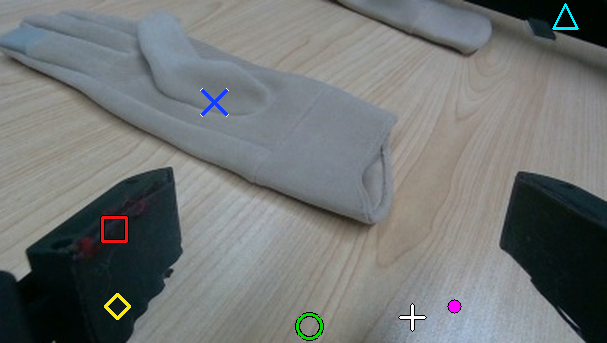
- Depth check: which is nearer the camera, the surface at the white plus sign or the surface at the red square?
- the surface at the red square
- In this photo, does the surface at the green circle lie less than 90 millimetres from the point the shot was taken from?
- nope
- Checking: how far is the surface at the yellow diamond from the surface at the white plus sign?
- 102 millimetres
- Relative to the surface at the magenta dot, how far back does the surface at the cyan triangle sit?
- 228 millimetres
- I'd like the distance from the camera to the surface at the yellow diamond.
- 68 millimetres
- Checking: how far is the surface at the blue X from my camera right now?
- 194 millimetres
